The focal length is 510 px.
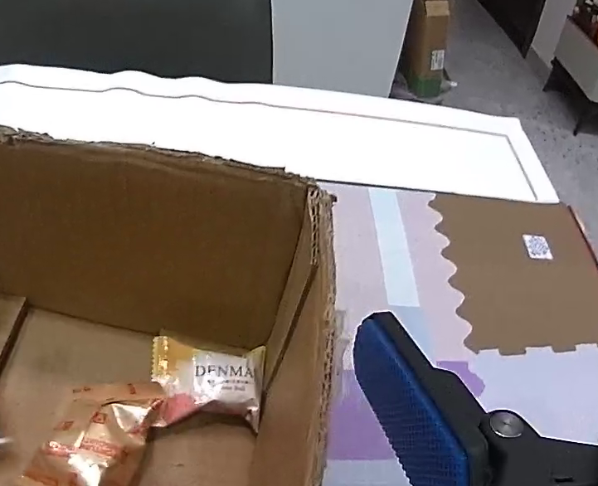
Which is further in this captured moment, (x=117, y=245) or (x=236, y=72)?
(x=236, y=72)

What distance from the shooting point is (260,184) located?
0.21 m

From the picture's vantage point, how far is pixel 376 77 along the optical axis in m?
1.40

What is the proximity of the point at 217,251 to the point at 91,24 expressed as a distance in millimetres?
415

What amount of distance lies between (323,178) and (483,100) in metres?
1.91

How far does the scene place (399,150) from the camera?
499 mm

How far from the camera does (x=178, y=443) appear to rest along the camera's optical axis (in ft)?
0.88

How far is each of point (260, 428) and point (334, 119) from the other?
1.105ft

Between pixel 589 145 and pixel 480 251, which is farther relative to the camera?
pixel 589 145

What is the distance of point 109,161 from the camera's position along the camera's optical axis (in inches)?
8.11

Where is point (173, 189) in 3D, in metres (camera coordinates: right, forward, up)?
(-0.054, 0.216, 0.023)

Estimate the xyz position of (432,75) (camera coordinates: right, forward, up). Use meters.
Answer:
(0.408, 1.408, 0.468)

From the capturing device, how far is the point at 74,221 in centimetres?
23.5

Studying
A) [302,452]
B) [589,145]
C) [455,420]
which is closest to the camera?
[455,420]

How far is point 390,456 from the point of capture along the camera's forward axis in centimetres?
29.5

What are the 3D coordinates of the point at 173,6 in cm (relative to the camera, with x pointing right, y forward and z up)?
(-13.2, 51.5, 26.4)

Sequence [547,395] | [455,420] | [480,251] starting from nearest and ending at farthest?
[455,420] → [547,395] → [480,251]

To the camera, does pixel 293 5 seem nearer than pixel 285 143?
No

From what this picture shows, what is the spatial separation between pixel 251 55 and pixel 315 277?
0.42 m

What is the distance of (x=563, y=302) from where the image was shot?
398mm

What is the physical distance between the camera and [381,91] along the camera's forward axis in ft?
4.70

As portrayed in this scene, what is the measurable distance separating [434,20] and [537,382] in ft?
3.85

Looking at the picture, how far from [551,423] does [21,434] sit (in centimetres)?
34.7
